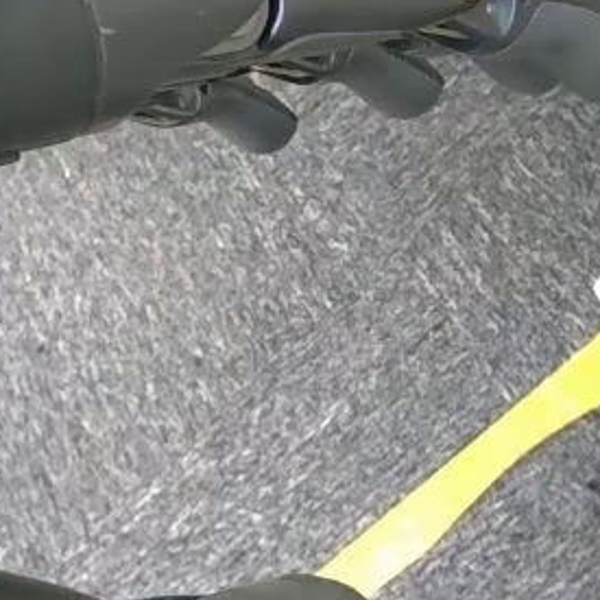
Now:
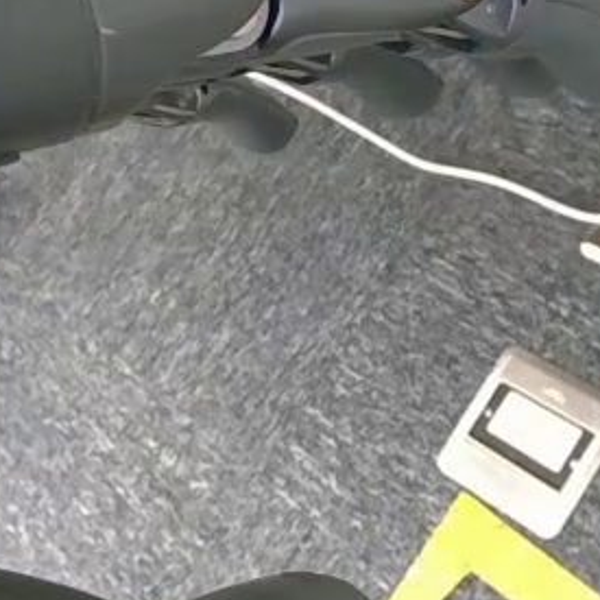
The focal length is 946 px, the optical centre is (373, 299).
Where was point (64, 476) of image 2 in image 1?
[205, 203]
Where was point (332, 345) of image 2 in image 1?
[510, 134]
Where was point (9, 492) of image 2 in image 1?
[149, 205]
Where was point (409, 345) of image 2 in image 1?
[593, 153]
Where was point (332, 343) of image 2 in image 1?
[510, 132]
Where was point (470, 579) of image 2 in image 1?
[598, 412]
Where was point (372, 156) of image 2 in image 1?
out of view
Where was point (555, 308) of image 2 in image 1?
out of view
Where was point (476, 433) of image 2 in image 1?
out of view
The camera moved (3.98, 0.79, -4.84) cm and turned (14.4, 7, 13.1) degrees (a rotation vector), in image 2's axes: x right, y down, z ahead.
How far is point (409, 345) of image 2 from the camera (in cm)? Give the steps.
Same point in image 1: (593, 153)
Lens distortion: small
With the camera's turn undone = (593, 153) rotated by (-14.4, -7, -13.1) degrees = (462, 359)
Disparity in x = 462 - 409 = 53 px
Pixels from centre = 462 - 373 = 89 px
Depth = (focal length × move right - pixels from centre × move ahead) / disparity = (946 × 3.98 - 89 × (-4.84)) / 53 = (3765.08 - (-430.76)) / 53 = 4195.84 / 53 = 79.2 cm
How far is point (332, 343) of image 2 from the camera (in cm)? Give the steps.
Same point in image 1: (510, 132)
Lens distortion: small
With the camera's turn undone = (510, 132) rotated by (-14.4, -7, -13.1) degrees = (379, 357)
Disparity in x = 379 - 332 = 47 px
Pixels from centre = 379 - 373 = 6 px
Depth = (focal length × move right - pixels from centre × move ahead) / disparity = (946 × 3.98 - 6 × (-4.84)) / 47 = (3765.08 - (-29.04)) / 47 = 3794.12 / 47 = 80.7 cm
